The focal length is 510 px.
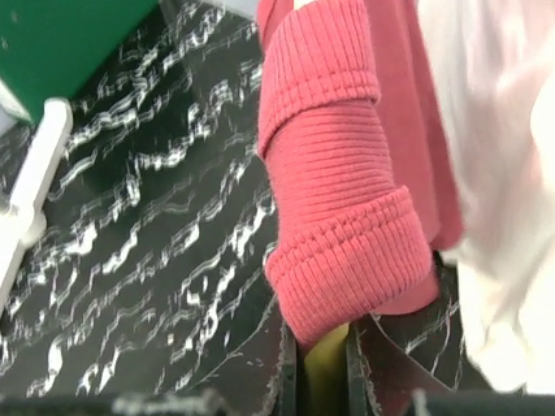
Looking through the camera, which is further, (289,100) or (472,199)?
(472,199)

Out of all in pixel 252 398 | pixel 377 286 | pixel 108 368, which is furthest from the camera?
pixel 108 368

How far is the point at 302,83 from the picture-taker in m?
0.10

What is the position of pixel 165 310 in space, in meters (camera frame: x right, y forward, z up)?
(-0.117, 0.549, -0.109)

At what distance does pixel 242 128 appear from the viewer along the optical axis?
2.217ft

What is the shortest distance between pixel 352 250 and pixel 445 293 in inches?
17.63

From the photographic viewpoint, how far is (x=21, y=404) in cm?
3.6

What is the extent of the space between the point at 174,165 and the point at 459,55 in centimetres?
38.6

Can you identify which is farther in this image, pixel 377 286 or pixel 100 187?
pixel 100 187

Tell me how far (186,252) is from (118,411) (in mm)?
559

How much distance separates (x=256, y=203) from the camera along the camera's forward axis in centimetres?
60.6

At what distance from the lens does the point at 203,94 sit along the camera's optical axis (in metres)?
0.72

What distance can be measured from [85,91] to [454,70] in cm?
55.0

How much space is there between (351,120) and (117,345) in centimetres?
50.1

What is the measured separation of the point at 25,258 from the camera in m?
0.62

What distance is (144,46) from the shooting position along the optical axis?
0.80 metres

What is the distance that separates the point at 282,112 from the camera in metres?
0.10

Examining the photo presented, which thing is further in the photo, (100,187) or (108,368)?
(100,187)

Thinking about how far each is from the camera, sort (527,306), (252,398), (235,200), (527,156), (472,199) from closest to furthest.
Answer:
(252,398), (527,156), (527,306), (472,199), (235,200)

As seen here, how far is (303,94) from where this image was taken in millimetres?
96

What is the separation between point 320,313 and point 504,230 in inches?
13.89

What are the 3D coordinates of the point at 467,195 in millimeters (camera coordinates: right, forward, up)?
(174, 454, 11)

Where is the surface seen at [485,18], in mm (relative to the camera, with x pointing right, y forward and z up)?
(136, 327, 124)
